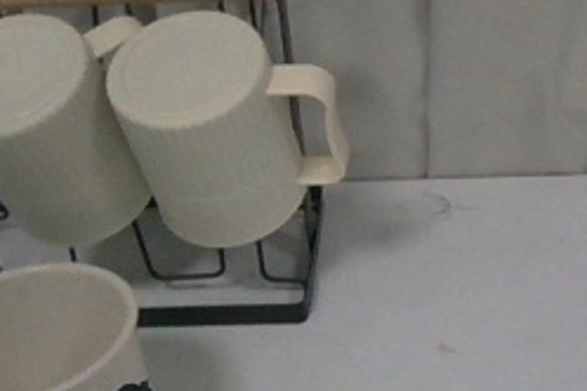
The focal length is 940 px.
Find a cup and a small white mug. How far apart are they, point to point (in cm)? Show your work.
Cup: pixel (199, 95), depth ≈ 41.9 cm
Small white mug: pixel (15, 90), depth ≈ 42.2 cm
Difference in the image plane ≈ 8.4 cm
Depth difference = 42.2 − 41.9 = 0.3 cm
Total distance = √(difference in the image plane² + depth difference²) = √(8.4² + 0.3²) = 8.4 cm
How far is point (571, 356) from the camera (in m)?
0.486
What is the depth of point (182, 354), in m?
0.495
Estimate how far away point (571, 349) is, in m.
0.492
